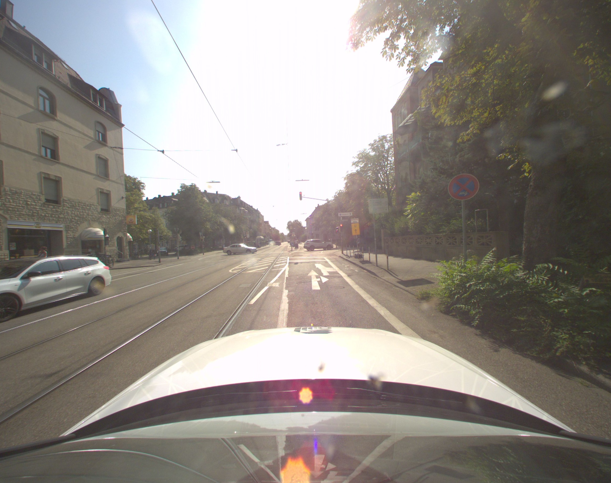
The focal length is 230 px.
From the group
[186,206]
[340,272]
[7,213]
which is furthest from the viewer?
[186,206]

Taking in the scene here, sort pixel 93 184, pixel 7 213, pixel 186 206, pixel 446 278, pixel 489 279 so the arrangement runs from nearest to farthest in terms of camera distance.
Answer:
1. pixel 489 279
2. pixel 446 278
3. pixel 7 213
4. pixel 93 184
5. pixel 186 206

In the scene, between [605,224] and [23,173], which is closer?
[605,224]

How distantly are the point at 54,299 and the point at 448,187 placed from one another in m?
11.0

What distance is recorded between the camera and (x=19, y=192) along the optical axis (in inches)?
617

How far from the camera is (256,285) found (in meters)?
8.16

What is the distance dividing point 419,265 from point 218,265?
13.3 metres

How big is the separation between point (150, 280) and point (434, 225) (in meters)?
15.2

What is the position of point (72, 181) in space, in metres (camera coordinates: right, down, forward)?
(-20.41, -5.01, 19.63)

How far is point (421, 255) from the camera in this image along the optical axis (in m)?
13.5

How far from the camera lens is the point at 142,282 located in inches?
418

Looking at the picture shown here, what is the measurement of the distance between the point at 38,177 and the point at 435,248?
90.9ft

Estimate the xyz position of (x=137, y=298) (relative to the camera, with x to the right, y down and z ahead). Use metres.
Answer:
(-5.19, 1.74, 6.88)

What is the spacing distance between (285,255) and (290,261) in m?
6.32

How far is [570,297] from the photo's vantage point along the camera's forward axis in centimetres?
312

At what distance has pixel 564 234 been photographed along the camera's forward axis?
19.9 feet

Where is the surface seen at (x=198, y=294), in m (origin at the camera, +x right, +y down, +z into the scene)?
(-3.34, 1.62, 6.88)

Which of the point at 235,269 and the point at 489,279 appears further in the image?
the point at 235,269

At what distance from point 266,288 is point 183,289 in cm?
293

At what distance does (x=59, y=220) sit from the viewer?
1831cm

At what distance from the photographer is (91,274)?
7.85m

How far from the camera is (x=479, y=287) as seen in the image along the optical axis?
390 centimetres

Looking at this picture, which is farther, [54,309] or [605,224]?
[54,309]
